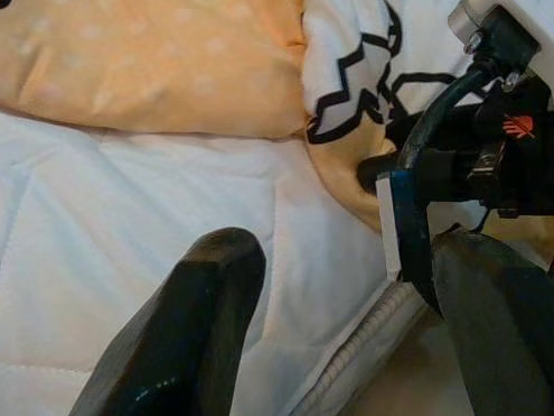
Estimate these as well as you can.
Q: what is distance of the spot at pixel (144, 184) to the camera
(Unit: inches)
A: Approximately 8.8 inches
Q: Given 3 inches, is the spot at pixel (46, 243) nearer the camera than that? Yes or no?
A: No
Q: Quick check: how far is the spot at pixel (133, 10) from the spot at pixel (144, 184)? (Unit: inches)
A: Approximately 4.2 inches
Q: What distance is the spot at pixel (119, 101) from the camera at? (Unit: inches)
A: Approximately 9.4 inches
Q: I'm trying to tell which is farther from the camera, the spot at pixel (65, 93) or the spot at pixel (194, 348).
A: The spot at pixel (65, 93)
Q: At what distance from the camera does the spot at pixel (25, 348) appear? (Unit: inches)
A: Approximately 7.2 inches
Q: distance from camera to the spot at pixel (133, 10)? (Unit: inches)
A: Approximately 10.3 inches
